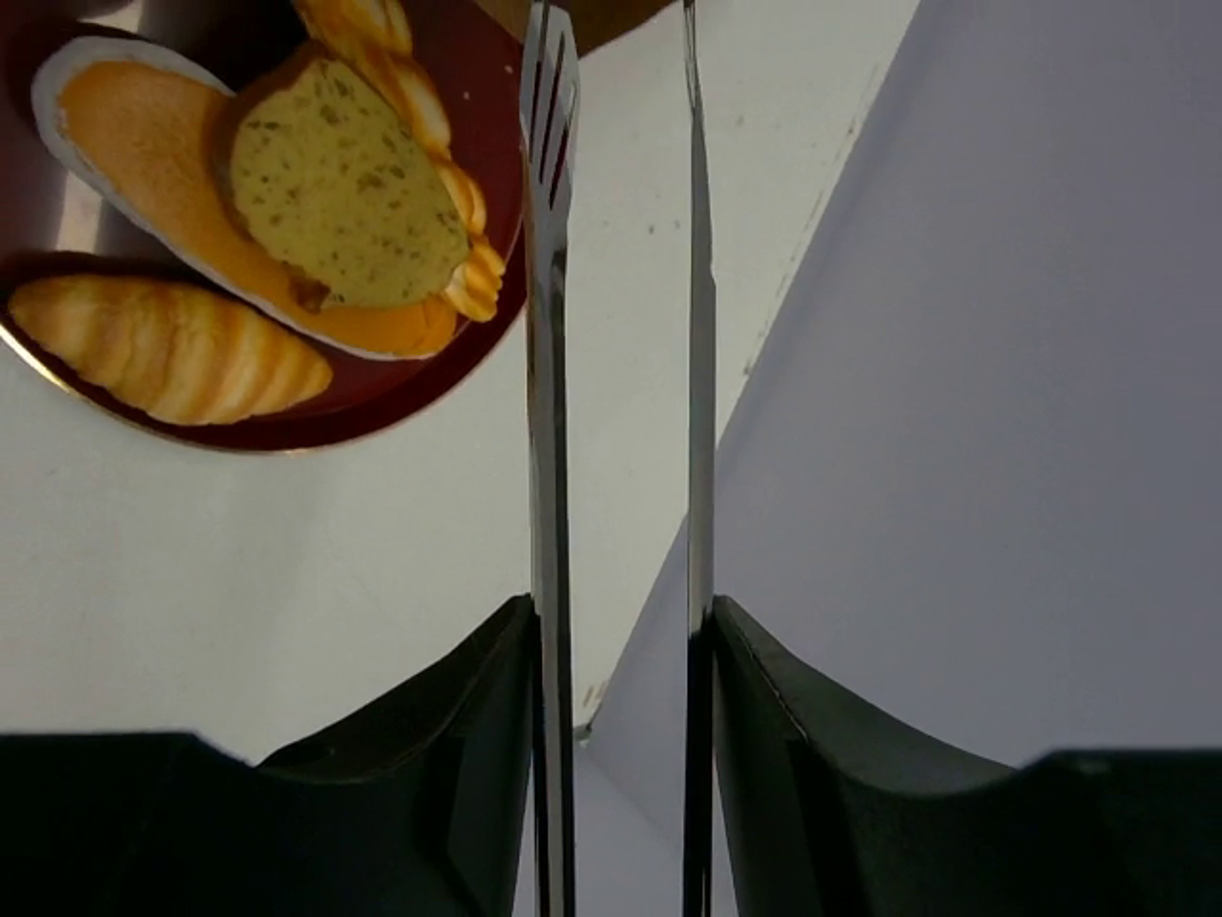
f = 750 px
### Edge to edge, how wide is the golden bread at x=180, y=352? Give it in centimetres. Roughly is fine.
6 centimetres

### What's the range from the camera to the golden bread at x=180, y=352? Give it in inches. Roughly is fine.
13 inches

